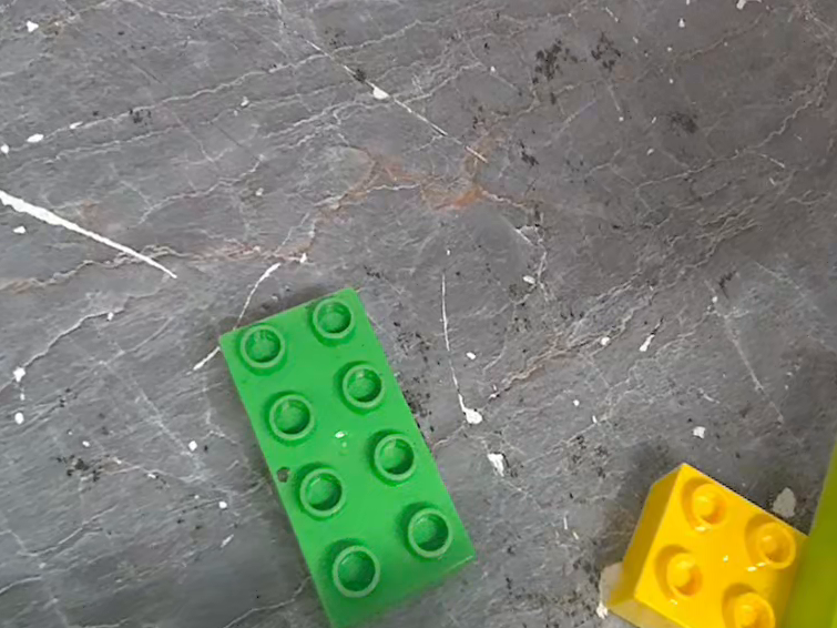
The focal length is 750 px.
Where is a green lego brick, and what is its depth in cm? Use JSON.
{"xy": [354, 474], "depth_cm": 15.5}
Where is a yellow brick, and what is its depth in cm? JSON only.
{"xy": [702, 585], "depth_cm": 15.7}
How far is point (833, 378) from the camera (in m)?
0.211
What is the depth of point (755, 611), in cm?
16.0
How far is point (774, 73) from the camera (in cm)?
25.2
